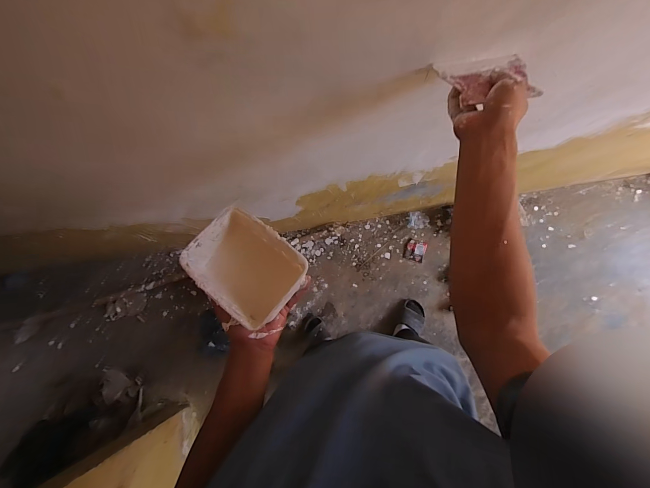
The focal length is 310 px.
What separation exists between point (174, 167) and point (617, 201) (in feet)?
5.756

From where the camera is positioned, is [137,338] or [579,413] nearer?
[579,413]

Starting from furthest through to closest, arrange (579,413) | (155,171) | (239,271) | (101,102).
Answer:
(579,413), (155,171), (101,102), (239,271)

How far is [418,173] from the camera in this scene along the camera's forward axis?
36.51 inches

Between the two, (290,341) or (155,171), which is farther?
(290,341)

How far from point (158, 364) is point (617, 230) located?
206.6 centimetres

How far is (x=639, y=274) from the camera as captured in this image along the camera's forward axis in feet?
4.022

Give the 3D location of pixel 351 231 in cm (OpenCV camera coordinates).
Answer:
(12.0, -5.9, 141.6)

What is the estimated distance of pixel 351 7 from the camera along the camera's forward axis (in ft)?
1.144

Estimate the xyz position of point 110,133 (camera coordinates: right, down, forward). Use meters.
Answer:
(-0.653, -0.336, 0.940)

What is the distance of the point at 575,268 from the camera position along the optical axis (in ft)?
4.221

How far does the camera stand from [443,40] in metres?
0.420

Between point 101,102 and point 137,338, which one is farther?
point 137,338

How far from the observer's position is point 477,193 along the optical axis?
1.232 feet

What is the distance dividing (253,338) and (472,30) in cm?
50.9

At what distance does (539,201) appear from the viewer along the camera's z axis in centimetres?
131.8

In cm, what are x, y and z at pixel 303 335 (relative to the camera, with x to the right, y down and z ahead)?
(-9.7, 40.7, 137.6)

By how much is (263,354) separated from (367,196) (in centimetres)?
79.2

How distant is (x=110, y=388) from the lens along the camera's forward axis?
1.358m

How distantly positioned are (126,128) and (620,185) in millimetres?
1866

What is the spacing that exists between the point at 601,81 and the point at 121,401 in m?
1.877

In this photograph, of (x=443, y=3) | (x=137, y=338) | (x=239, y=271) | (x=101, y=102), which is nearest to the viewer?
(x=443, y=3)

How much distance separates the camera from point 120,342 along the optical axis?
1.433 m
